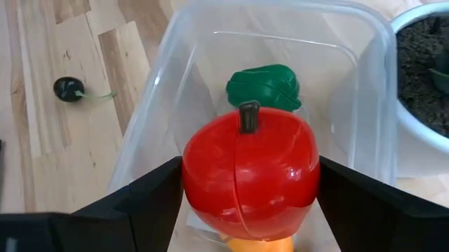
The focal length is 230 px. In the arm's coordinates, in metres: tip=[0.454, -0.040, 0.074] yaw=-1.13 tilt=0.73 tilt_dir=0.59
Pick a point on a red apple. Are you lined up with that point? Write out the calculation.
Red apple: pixel (247, 171)
Where the gripper would land if lowered straight down: (251, 165)
Error right in the picture ≈ 0.000 m
Error up in the picture ≈ -0.009 m
Picture right, in the arm's axes = (cos(yaw), sin(yaw)) = (cos(-1.13), sin(-1.13)) = (0.427, -0.904)
Picture up, in the arm's axes = (-sin(yaw), cos(yaw)) = (0.904, 0.427)
Move = error right × picture right + error up × picture up = 0.000 × (0.427, -0.904) + (-0.009) × (0.904, 0.427) = (-0.008, -0.004) m
Target = tip + move = (0.454, -0.040) + (-0.008, -0.004) = (0.446, -0.044) m
Distance to move = √((-0.008)² + (-0.004)²) = 0.009 m
Lined up (within 0.02 m)? 0.009 < 0.02, so yes
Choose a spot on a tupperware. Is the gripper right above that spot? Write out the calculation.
Tupperware: pixel (175, 63)
Where the gripper would land if lowered straight down: (251, 165)
Error right in the picture ≈ -0.073 m
Error up in the picture ≈ 0.116 m
Picture right, in the arm's axes = (cos(yaw), sin(yaw)) = (cos(-1.13), sin(-1.13)) = (0.427, -0.904)
Picture up, in the arm's axes = (-sin(yaw), cos(yaw)) = (0.904, 0.427)
Move = error right × picture right + error up × picture up = -0.073 × (0.427, -0.904) + 0.116 × (0.904, 0.427) = (0.074, 0.116) m
Target = tip + move = (0.454, -0.040) + (0.074, 0.116) = (0.528, 0.076) m
Distance to move = √(0.074² + 0.116²) = 0.138 m
Lined up (within 0.02 m)? 0.138 ≥ 0.02, so no
